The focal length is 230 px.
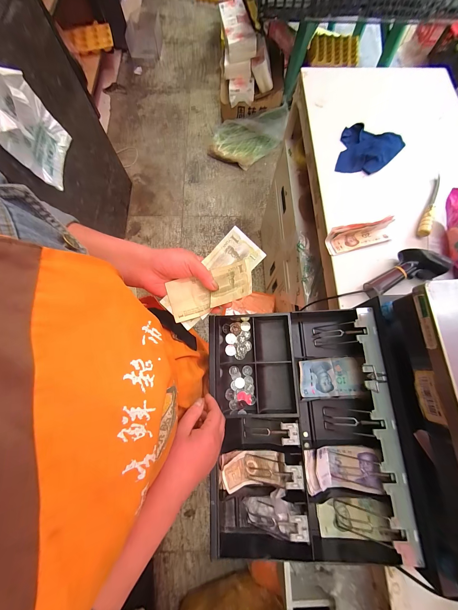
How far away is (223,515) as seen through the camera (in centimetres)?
40.4

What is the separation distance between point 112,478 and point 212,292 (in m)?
0.233

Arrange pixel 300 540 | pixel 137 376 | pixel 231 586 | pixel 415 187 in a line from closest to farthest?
pixel 137 376
pixel 300 540
pixel 415 187
pixel 231 586

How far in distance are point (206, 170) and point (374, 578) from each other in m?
1.957

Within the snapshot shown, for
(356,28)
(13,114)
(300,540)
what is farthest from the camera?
(356,28)

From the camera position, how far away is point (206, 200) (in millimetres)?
1595

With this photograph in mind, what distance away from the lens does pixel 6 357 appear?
0.136 m

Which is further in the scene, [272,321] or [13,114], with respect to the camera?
[13,114]

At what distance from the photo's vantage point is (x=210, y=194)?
1598 millimetres

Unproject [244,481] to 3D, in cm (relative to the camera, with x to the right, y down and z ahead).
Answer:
(2.7, 31.4, 41.2)

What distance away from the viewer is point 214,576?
106.2 cm

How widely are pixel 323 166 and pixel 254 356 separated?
54.7 cm

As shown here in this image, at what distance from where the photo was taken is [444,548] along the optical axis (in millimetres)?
301

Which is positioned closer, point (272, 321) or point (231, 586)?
point (272, 321)

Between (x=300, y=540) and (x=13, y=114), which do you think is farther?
(x=13, y=114)

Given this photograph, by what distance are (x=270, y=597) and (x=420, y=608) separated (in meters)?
0.856

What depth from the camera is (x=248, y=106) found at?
1.558m

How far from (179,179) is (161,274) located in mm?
1825

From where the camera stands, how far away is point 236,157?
65.53 inches

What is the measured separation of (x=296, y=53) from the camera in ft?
4.581

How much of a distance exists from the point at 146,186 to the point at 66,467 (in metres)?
1.788

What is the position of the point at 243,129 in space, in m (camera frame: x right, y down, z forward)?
(0.101, -1.220, 1.604)

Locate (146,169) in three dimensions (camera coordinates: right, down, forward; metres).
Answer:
(-0.630, -1.029, 1.754)
